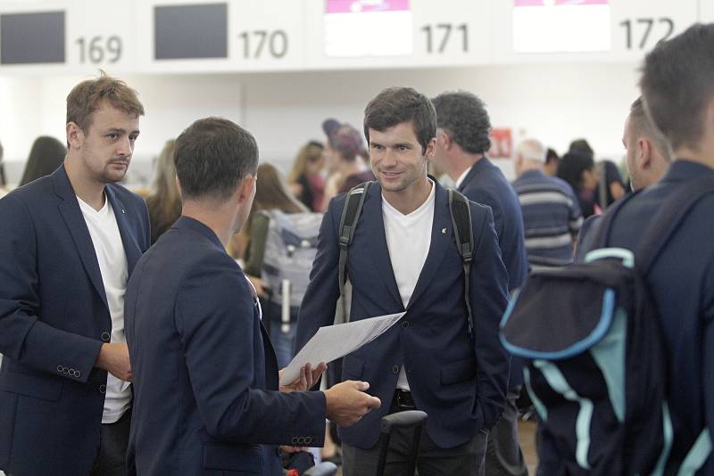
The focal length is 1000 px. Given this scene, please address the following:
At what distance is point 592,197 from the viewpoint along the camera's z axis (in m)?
7.08

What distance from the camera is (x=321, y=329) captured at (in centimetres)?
227

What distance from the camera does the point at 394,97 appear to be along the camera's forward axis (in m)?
3.02

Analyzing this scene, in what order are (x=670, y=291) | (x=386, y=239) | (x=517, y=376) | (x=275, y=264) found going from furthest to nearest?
(x=275, y=264), (x=517, y=376), (x=386, y=239), (x=670, y=291)

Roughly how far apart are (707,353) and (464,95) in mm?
2490

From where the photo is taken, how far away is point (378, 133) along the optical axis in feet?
9.92

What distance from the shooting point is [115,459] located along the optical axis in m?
2.90

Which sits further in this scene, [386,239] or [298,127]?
[298,127]

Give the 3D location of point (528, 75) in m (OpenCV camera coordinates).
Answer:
(1.43, -1.36, 8.35)

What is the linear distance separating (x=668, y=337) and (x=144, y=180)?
7.37m

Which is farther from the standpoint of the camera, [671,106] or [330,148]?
[330,148]

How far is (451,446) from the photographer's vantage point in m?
2.90

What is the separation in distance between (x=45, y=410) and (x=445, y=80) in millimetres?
6143

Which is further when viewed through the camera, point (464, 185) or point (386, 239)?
point (464, 185)

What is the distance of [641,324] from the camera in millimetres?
1610

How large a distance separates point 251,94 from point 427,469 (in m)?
6.19

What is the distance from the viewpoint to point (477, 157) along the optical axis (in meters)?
3.93

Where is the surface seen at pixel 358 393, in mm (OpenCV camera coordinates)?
(3, 354, 2277)

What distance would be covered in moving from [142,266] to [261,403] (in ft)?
1.36

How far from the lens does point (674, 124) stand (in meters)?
1.70

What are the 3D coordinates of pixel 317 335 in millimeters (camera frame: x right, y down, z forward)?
(-90, 221, 2262)

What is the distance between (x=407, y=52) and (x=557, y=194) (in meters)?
1.85

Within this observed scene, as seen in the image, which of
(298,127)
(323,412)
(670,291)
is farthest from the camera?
(298,127)
